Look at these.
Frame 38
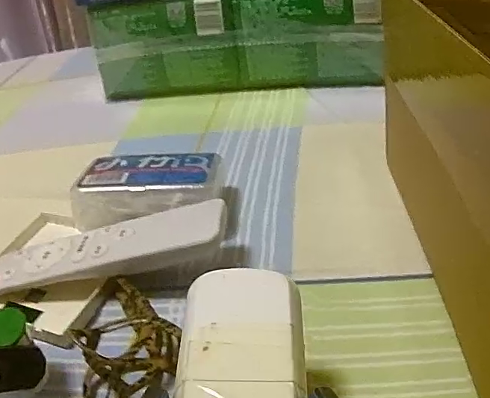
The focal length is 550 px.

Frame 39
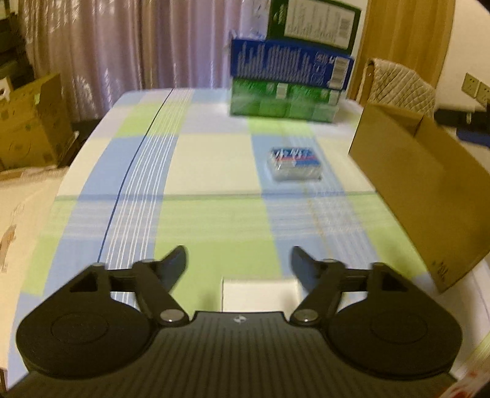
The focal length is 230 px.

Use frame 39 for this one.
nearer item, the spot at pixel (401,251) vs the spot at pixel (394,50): The spot at pixel (401,251)
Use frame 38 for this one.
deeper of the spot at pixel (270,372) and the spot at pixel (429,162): The spot at pixel (429,162)
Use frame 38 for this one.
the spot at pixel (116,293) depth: 28.4cm
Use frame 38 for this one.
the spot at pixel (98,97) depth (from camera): 52.9cm
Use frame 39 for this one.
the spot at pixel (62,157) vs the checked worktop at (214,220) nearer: The checked worktop at (214,220)
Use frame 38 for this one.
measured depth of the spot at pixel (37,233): 34.6cm
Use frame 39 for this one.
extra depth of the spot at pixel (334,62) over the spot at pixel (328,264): 31.5cm
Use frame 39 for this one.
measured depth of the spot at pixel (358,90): 67.1cm
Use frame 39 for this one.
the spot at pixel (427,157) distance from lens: 24.0cm
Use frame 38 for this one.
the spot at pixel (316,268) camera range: 28.9cm
